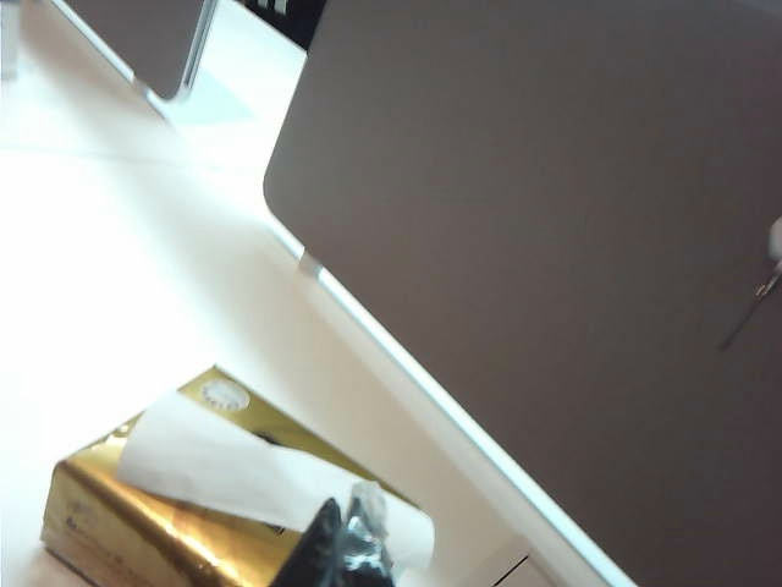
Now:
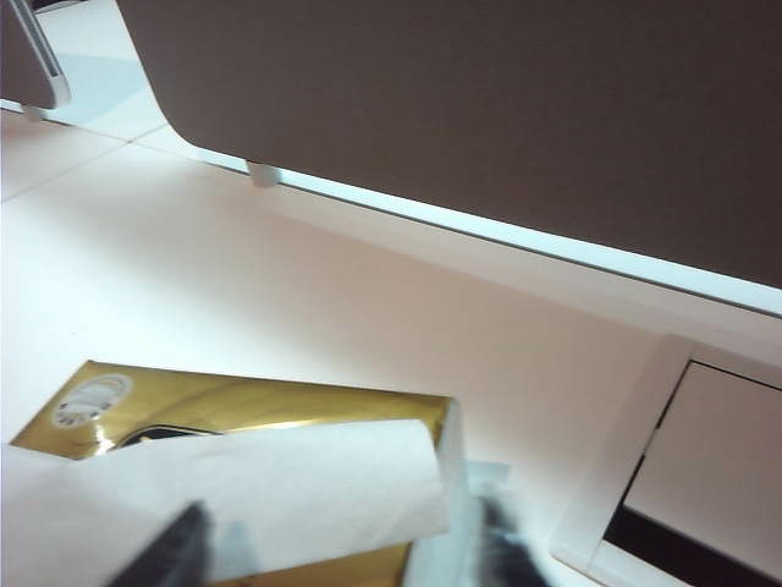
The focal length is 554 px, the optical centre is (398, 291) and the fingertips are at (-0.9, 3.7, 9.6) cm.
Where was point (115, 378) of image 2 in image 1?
[238, 389]
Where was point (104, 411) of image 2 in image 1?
[235, 408]
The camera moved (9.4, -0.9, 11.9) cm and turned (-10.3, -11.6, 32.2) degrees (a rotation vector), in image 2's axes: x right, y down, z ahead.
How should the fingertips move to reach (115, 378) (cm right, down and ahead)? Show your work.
Same point in image 1: (238, 389)
Lens distortion: small
With the camera's turn undone = (238, 389) rotated by (10.3, 11.6, -32.2) degrees = (397, 328)
Disparity in x = 397 - 115 = 282 px
Pixels from centre = 397 - 398 = -1 px
Depth = (focal length × move right - pixels from centre × move ahead) / disparity = (554 × 9.4 - (-1) × 11.9) / 282 = (5207.6 - (-11.9)) / 282 = 5219.5 / 282 = 18.5 cm
Right of the camera = (x - centre x) × depth / focal length = (115 - 398) × 18.5 / 554 = -9.5 cm
Down from the camera = (y - centre y) × depth / focal length = (378 - 291) × 18.5 / 554 = 2.9 cm
From the fingertips = (right, down, depth) - fingertips = (-9.5, 2.9, 18.5) - (-0.9, 3.7, 9.6) = (-8.6, -0.8, 8.9) cm
If I closed now, would that point be between the fingertips? no
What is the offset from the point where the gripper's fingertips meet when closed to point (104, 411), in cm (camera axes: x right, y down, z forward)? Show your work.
Same point in image 1: (235, 408)
Lens distortion: small
With the camera's turn undone = (235, 408) rotated by (10.3, 11.6, -32.2) degrees = (404, 344)
Disparity in x = 404 - 104 = 300 px
Pixels from centre = 404 - 398 = 6 px
Depth = (focal length × move right - pixels from centre × move ahead) / disparity = (554 × 9.4 - 6 × 11.9) / 300 = (5207.6 - 71.4) / 300 = 5136.2 / 300 = 17.1 cm
Right of the camera = (x - centre x) × depth / focal length = (104 - 398) × 17.1 / 554 = -9.1 cm
Down from the camera = (y - centre y) × depth / focal length = (411 - 291) × 17.1 / 554 = 3.7 cm
From the fingertips = (right, down, depth) - fingertips = (-9.1, 3.7, 17.1) - (-0.9, 3.7, 9.6) = (-8.2, 0.0, 7.5) cm
If I closed now, would that point be between the fingertips? no
